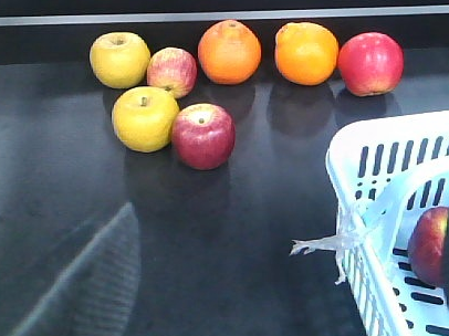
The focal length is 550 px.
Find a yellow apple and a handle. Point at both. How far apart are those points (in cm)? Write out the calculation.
Yellow apple: at (121, 55), depth ≈ 74.4 cm
Handle: at (386, 210), depth ≈ 41.0 cm
Gap in the image plane ≈ 33.6 cm
Depth gap = 74.4 - 41.0 = 33.4 cm
Straight-line distance = √(gap in the image plane² + depth gap²) = √(33.6² + 33.4²) = 47.4 cm
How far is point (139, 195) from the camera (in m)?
0.641
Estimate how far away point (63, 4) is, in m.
0.876
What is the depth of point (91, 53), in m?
0.760
